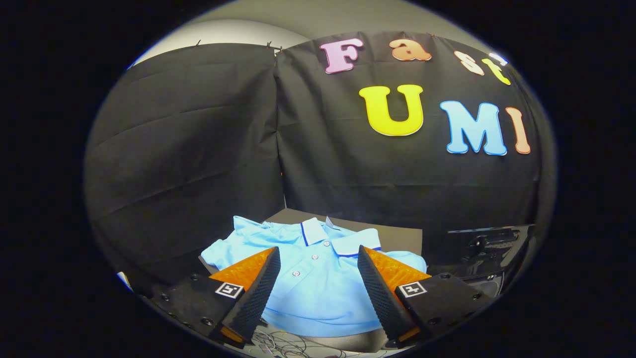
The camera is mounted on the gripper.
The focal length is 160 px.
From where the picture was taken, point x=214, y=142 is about 58.3 centimetres away.
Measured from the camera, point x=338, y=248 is 22.3 centimetres away.
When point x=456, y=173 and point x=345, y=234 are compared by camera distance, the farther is point x=456, y=173.
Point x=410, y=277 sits 7.8 centimetres from the camera.
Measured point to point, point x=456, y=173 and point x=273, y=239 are 82.3 centimetres apart.
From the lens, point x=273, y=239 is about 26.1 centimetres away.
